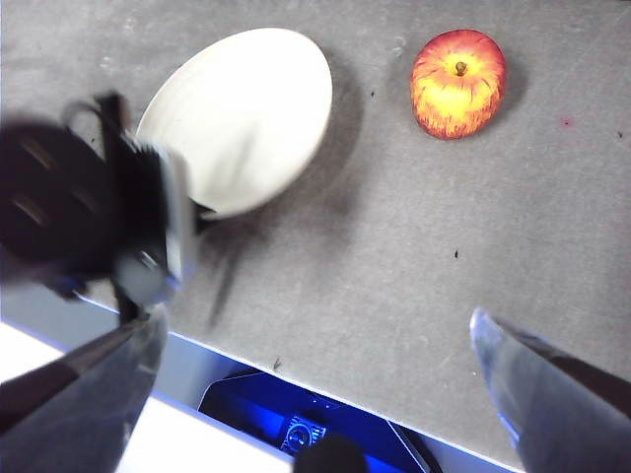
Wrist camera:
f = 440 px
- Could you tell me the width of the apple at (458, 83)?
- 6.5 cm
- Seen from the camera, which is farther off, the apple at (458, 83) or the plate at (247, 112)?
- The plate
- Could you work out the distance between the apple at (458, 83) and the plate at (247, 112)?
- 20.7 cm
